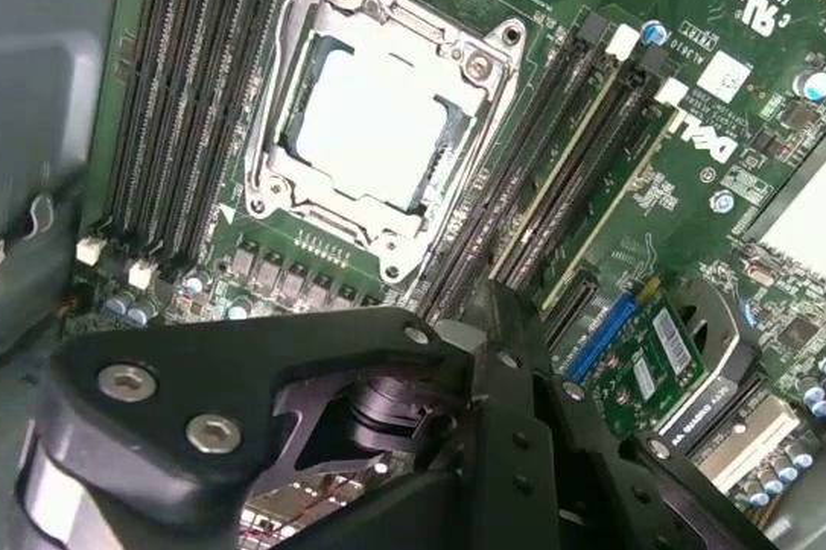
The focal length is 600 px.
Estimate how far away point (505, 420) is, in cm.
9.7
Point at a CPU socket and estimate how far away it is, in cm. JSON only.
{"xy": [384, 101], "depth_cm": 19.8}
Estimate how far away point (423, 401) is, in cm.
11.4
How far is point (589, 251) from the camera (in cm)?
22.8
